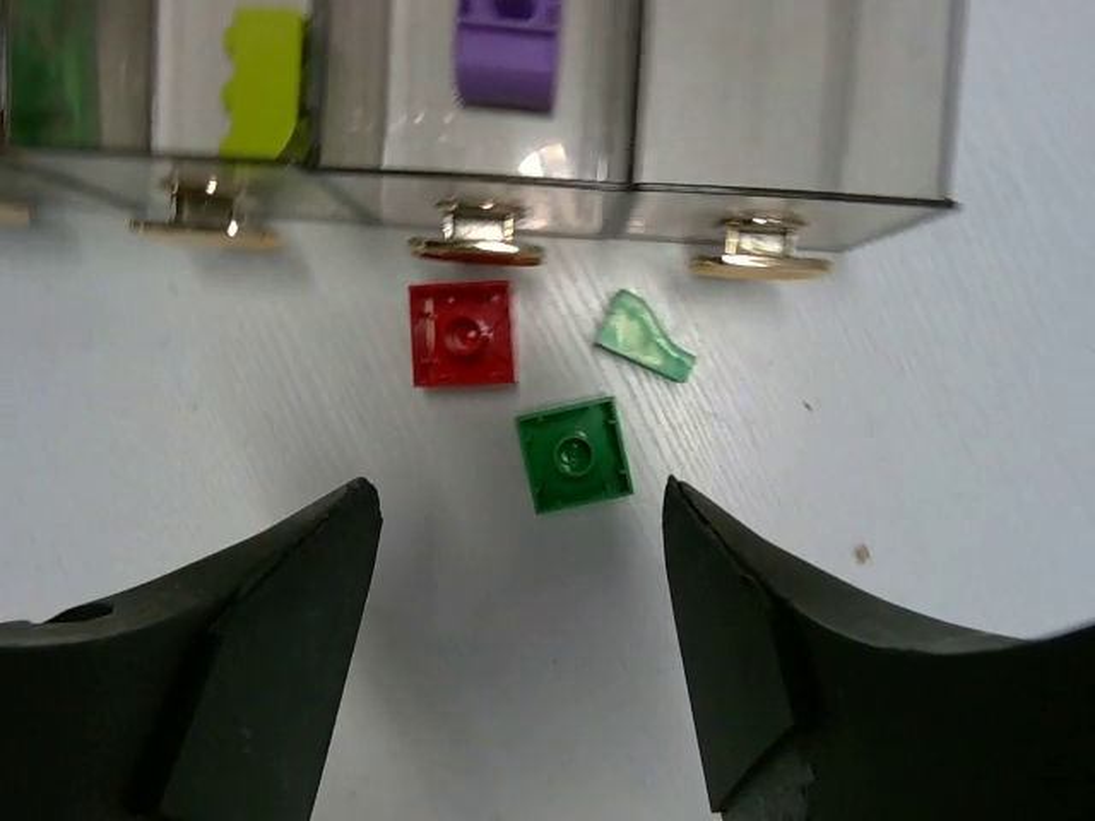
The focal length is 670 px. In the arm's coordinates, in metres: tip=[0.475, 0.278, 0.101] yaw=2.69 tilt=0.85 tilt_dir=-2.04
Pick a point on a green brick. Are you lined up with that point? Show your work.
Green brick: at (572, 443)
Where the gripper would land, going straight down: (524, 465)
Gap right in the picture ≈ 0.015 m
Gap up in the picture ≈ 0.006 m
Picture right, in the arm's axes = (cos(yaw), sin(yaw)) = (cos(2.69), sin(2.69)) = (-0.900, 0.436)
Picture up, in the arm's axes = (-sin(yaw), cos(yaw)) = (-0.436, -0.900)
Move = gap right × picture right + gap up × picture up = 0.015 × (-0.900, 0.436) + 0.006 × (-0.436, -0.900) = (-0.016, 0.001) m
Target = tip + move = (0.475, 0.278) + (-0.016, 0.001) = (0.459, 0.279) m
Length of the move = √((-0.016)² + 0.001²) = 0.016 m
Lined up (within 0.02 m)? 0.016 < 0.02, so yes
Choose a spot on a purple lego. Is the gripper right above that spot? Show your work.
Purple lego: at (507, 38)
Where the gripper would land, going straight down: (524, 465)
Gap right in the picture ≈ -0.006 m
Gap up in the picture ≈ 0.129 m
Picture right, in the arm's axes = (cos(yaw), sin(yaw)) = (cos(2.69), sin(2.69)) = (-0.900, 0.436)
Picture up, in the arm's axes = (-sin(yaw), cos(yaw)) = (-0.436, -0.900)
Move = gap right × picture right + gap up × picture up = -0.006 × (-0.900, 0.436) + 0.129 × (-0.436, -0.900) = (-0.051, -0.119) m
Target = tip + move = (0.475, 0.278) + (-0.051, -0.119) = (0.424, 0.159) m
Length of the move = √((-0.051)² + (-0.119)²) = 0.129 m
Lined up (within 0.02 m)? 0.129 ≥ 0.02, so no
